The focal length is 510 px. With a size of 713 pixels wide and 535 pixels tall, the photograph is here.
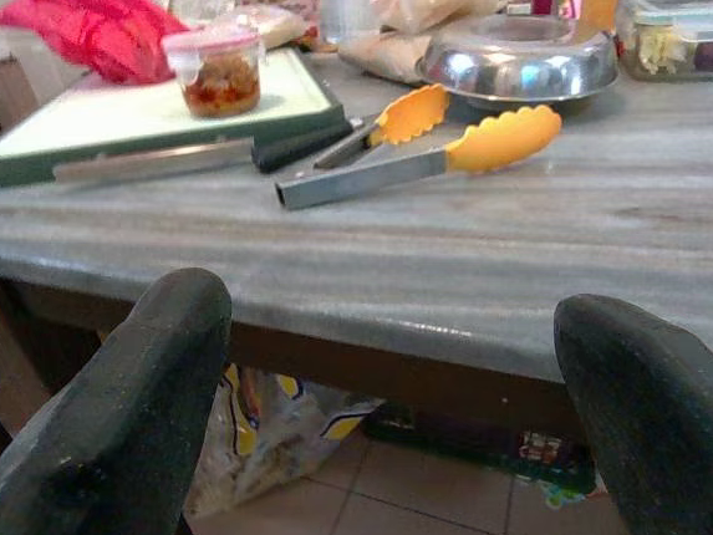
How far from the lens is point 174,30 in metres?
0.580

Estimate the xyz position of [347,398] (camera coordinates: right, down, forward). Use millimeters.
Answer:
(-14, 217, 834)

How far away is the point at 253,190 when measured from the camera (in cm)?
33.4

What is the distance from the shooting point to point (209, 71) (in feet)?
1.296

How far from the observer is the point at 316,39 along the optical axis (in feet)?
2.483

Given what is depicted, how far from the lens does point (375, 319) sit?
0.214 meters

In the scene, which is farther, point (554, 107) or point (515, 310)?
point (554, 107)

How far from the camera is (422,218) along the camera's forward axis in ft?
0.924

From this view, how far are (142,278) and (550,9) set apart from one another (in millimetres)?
526

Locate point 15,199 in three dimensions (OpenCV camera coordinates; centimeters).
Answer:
(-24.3, -4.8, 36.1)

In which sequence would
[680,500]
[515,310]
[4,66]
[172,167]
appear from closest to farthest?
[680,500]
[515,310]
[172,167]
[4,66]

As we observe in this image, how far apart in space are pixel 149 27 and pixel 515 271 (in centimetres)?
52.9

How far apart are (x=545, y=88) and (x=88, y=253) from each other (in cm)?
33.6

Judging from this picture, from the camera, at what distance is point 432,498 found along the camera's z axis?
878 mm

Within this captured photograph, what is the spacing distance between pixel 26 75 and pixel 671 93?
125.1 cm

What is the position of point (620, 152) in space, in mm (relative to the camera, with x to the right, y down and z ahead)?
(179, -78, 338)

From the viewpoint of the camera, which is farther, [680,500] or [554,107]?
[554,107]

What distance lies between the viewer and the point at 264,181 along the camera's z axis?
1.138ft

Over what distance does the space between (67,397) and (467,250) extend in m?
0.209

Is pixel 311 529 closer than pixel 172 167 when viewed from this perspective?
No

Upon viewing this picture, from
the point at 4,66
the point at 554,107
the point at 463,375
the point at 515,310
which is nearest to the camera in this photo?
the point at 515,310

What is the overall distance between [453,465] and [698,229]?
2.555 feet

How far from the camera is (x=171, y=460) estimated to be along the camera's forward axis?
72mm
